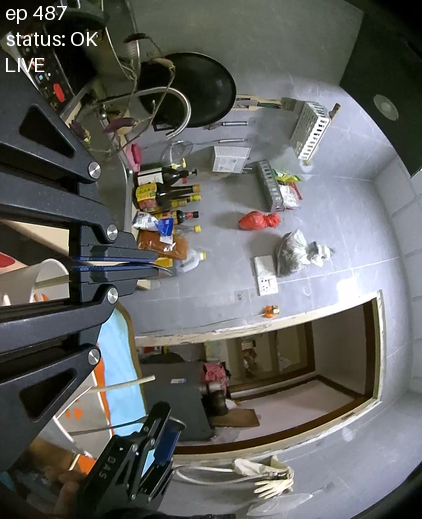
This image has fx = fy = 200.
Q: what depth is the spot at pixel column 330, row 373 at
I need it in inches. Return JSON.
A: {"value_in": 62.6}
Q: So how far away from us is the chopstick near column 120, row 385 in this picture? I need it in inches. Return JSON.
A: {"value_in": 6.2}
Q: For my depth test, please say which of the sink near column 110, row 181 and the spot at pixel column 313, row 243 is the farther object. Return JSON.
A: {"value": "spot at pixel column 313, row 243"}
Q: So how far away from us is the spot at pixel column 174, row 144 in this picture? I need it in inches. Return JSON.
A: {"value_in": 28.1}
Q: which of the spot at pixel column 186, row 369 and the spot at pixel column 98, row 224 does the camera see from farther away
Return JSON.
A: {"value": "spot at pixel column 186, row 369"}
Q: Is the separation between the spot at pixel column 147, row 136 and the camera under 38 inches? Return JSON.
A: {"value": true}
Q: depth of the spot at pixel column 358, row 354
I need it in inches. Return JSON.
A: {"value_in": 52.9}
